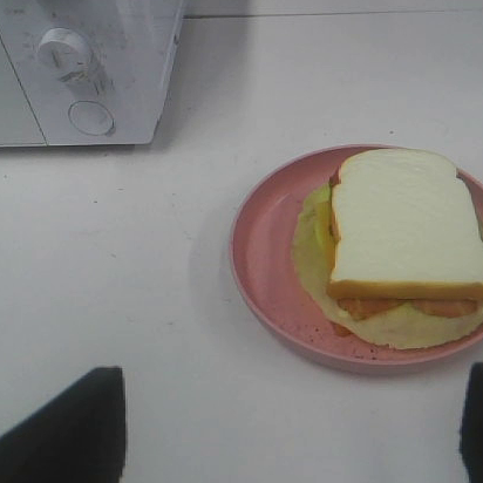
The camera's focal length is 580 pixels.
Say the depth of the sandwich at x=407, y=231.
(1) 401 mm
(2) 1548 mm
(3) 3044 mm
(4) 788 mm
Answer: 1
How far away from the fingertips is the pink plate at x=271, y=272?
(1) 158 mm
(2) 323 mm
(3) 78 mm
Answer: 2
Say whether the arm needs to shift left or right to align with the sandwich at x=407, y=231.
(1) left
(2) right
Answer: 2
